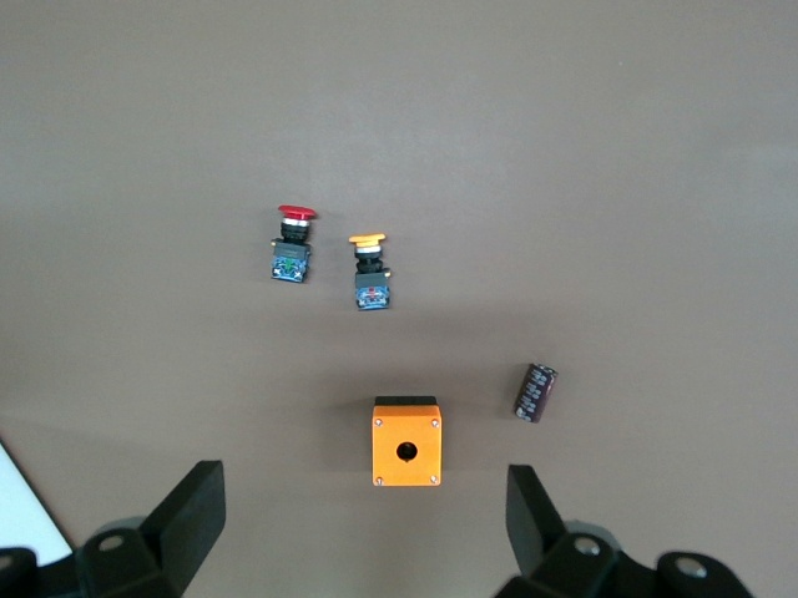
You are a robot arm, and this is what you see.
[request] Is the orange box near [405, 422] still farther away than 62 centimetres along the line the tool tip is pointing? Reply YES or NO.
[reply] NO
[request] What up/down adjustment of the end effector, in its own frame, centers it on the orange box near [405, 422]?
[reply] 10.5 centimetres down
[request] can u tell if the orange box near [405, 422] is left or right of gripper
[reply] right
